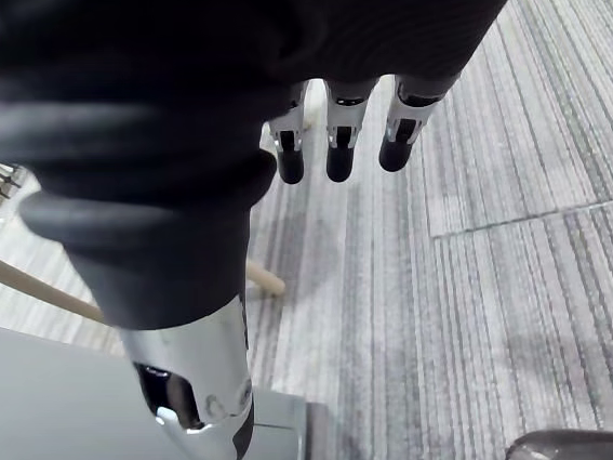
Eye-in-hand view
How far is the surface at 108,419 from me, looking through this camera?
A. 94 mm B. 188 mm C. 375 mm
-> B
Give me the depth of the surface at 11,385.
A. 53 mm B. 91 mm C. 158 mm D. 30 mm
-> C
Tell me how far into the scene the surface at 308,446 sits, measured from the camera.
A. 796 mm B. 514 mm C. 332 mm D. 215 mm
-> C
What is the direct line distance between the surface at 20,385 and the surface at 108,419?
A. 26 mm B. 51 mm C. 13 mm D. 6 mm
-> B
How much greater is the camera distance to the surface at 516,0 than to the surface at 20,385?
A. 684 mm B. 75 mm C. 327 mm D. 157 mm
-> C
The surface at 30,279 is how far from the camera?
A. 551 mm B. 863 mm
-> A
